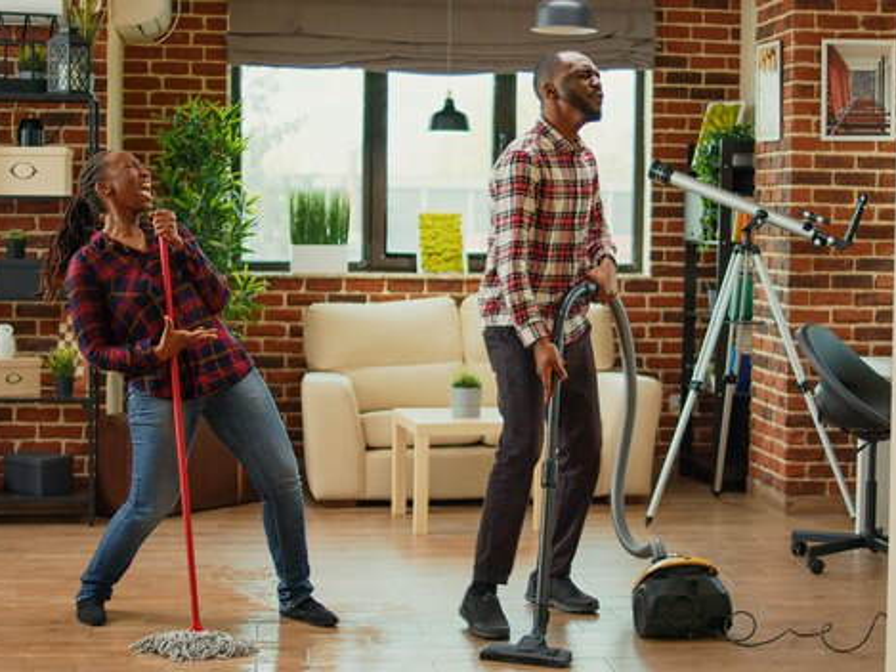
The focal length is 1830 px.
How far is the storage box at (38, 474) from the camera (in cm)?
773.8
